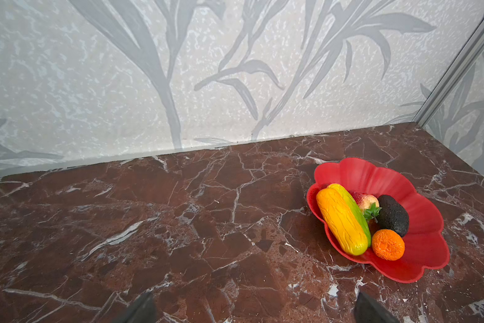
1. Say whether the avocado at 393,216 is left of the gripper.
No.
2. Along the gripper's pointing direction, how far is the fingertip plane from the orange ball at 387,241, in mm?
Roughly 216 mm ahead of the tips.
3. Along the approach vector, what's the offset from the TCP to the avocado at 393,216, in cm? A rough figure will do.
26 cm along the approach axis.
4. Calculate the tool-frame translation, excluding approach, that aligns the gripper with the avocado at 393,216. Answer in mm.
Move the gripper 261 mm to the right and 134 mm down.
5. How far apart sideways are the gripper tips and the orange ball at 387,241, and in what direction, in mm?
It's 231 mm to the right.
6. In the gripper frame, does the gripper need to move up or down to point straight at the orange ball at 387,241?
Move the gripper down.
